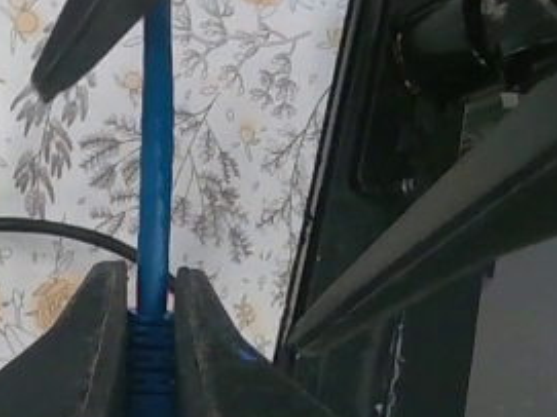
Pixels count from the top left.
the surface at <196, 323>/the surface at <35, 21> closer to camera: The surface at <196, 323>
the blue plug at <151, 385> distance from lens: 0.13 m
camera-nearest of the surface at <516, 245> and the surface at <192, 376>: The surface at <192, 376>
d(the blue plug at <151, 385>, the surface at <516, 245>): 0.06 m
